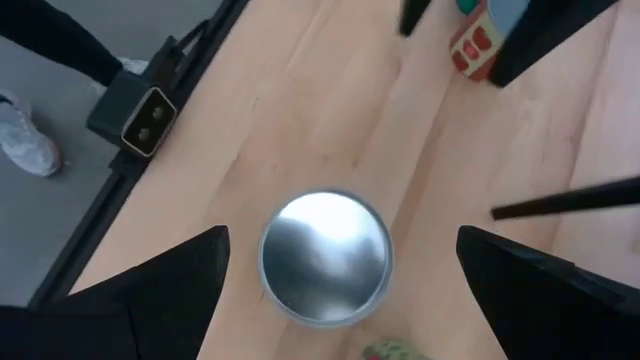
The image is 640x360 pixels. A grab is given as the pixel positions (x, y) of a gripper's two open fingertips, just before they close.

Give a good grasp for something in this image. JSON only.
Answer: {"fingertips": [[304, 335], [332, 181]]}

